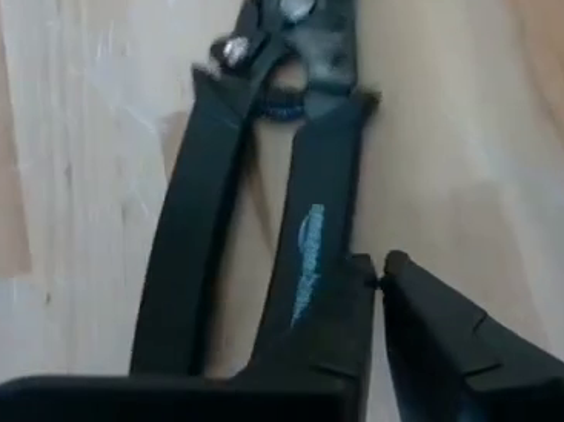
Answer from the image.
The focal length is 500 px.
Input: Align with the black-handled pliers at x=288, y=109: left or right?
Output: Left
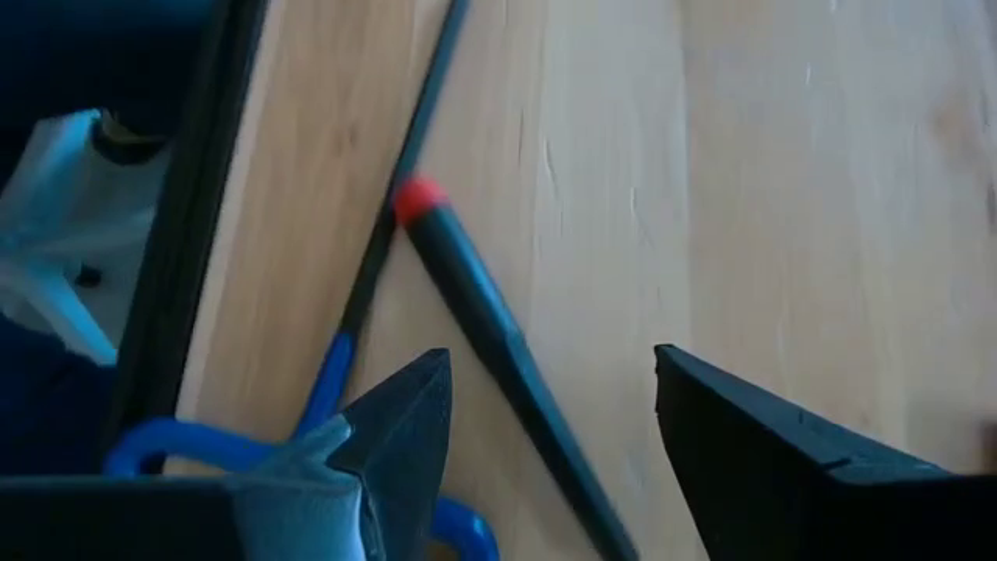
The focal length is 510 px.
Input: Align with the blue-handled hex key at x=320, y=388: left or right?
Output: Left
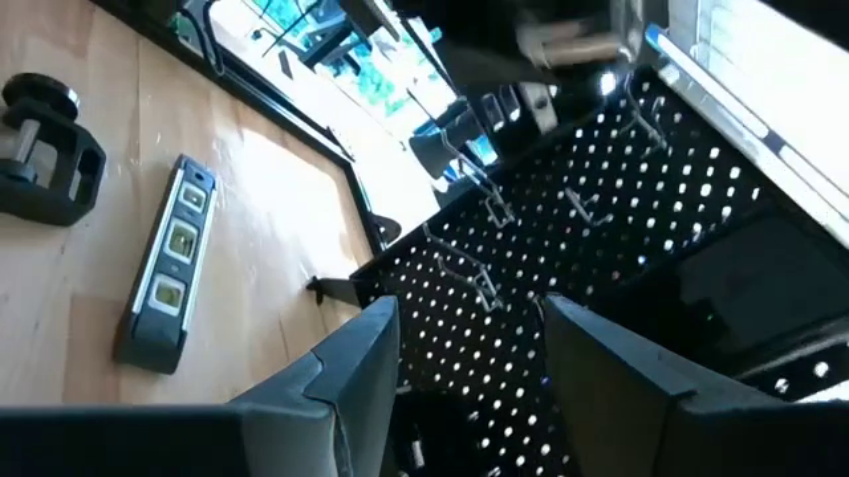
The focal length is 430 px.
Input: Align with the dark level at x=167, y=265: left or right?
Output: Left
